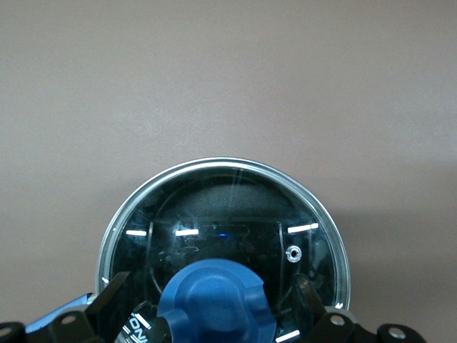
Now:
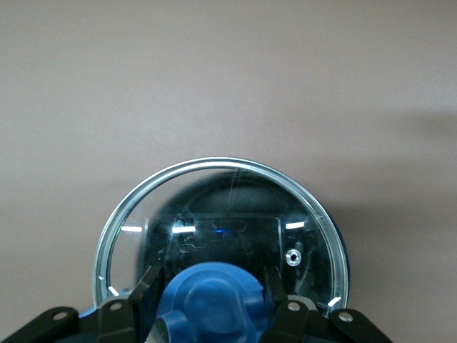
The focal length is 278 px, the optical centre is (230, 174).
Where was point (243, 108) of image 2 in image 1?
[225, 96]
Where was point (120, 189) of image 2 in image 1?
[91, 185]
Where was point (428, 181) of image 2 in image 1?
[428, 176]
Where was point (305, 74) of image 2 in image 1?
[293, 60]
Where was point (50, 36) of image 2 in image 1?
[15, 19]
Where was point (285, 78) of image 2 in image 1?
[270, 65]
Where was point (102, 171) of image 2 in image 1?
[72, 166]
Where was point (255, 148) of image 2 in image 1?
[238, 140]
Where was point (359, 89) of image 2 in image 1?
[351, 76]
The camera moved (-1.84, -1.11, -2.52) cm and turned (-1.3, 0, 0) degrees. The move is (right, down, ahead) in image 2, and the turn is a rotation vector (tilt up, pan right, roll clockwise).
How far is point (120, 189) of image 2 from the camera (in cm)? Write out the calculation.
Match in image 1: (91, 185)
Lens distortion: small
Without the rotation = (91, 185) rotated by (1.3, 0, 0) degrees = (91, 179)
Parallax in x = 91 − 120 = -29 px
Pixels from centre = 91 − 230 = -139 px
Depth = (focal length × move right − pixels from centre × move ahead) / parallax = (278 × (-1.84) − (-139) × (-2.52)) / (-29) = (-511.52 − 350.28) / (-29) = -861.8 / (-29) = 29.7 cm
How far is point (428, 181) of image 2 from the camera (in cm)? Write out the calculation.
Match in image 1: (428, 176)
Lens distortion: small
Without the rotation = (428, 176) rotated by (1.3, 0, 0) degrees = (428, 170)
Parallax in y = 170 − 181 = -11 px
Pixels from centre = 170 − 174 = -4 px
Depth = (focal length × move down − pixels from centre × move ahead) / parallax = (278 × (-1.11) − (-4) × (-2.52)) / (-11) = (-308.58 − 10.08) / (-11) = -318.66 / (-11) = 29.0 cm
